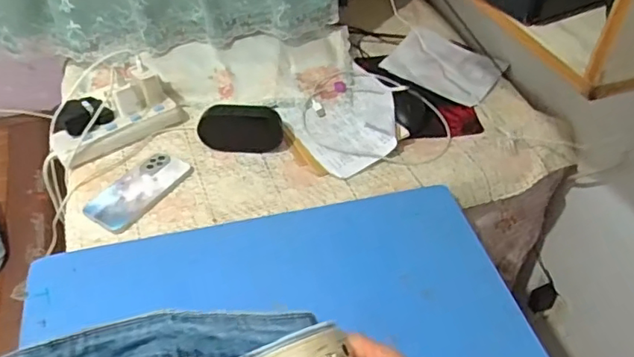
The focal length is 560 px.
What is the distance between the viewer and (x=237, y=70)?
106.5cm

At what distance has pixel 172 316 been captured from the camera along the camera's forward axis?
399 millimetres

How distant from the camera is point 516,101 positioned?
40.03 inches

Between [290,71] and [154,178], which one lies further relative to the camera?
[290,71]

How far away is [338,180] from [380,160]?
84 mm

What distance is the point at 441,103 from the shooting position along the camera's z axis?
1.044m

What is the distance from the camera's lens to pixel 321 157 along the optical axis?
923mm

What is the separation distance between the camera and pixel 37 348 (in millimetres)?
373

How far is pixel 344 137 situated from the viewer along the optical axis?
95.6cm

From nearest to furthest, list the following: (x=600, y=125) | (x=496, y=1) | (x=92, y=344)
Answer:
(x=92, y=344), (x=496, y=1), (x=600, y=125)

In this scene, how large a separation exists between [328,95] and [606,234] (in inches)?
21.30

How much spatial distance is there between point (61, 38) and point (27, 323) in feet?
1.919

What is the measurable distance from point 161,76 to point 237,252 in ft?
1.398

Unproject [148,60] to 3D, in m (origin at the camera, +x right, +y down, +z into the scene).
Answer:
(-0.318, -0.222, 1.055)

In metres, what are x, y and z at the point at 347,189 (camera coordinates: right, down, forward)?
(0.049, 0.017, 0.882)

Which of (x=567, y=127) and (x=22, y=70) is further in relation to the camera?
(x=22, y=70)

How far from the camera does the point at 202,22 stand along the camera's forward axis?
106.1 cm

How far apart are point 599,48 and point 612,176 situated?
442mm

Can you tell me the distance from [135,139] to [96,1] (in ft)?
0.938

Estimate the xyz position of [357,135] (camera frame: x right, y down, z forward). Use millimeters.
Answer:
(69, -73, 954)

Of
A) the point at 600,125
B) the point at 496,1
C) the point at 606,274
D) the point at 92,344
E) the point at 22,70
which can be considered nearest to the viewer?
the point at 92,344

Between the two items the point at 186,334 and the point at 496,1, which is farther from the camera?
the point at 496,1

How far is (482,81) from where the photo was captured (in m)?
1.071
